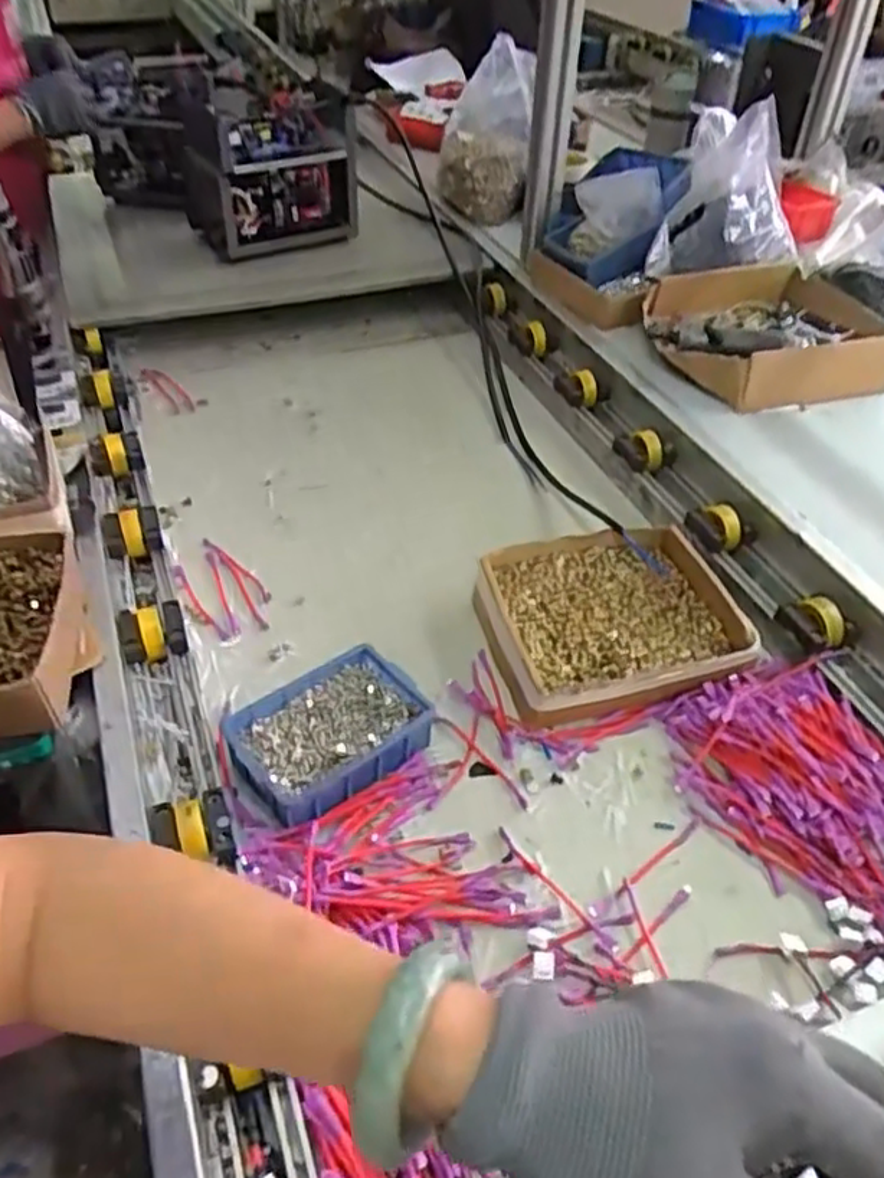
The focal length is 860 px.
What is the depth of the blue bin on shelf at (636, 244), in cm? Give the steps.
Endpoints: (650, 152), (579, 279)
Real size ≈ 20.9 cm
Size in the image = √((650 - 579)² + (279 - 152)²) = 145 px
Depth = focal length × real size / size in the image = 860 × 20.9 / 145 = 124.0 cm
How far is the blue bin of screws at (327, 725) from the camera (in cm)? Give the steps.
Endpoints: (242, 780), (416, 687)
Real size ≈ 16.4 cm
Size in the image = √((416 - 242)² + (780 - 687)²) = 197 px
Depth = focal length × real size / size in the image = 860 × 16.4 / 197 = 71.6 cm
